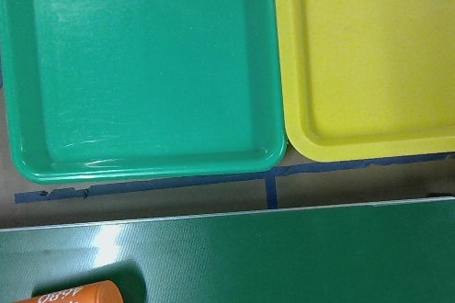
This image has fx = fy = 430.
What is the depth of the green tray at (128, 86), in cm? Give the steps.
Real size ≈ 24.9 cm
Edges: (5, 90), (280, 75)
Size in pixels = √((280 - 5)² + (90 - 75)²) = 275 px
Distance = focal length × real size / size in pixels = 430 × 24.9 / 275 = 38.9 cm
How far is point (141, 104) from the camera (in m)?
0.405
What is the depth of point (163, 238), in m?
0.351
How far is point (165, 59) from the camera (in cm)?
40.2
